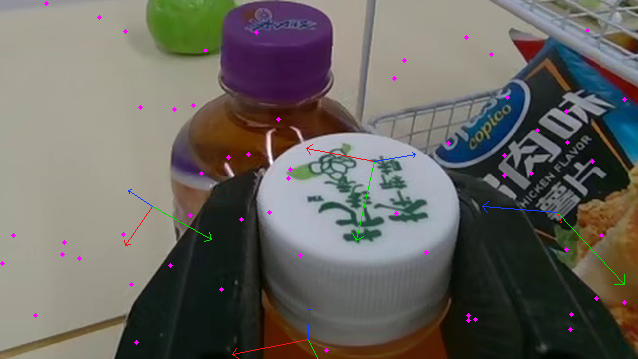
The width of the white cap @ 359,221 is 2.8 centimetres.
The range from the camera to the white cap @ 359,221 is 7.6 centimetres.
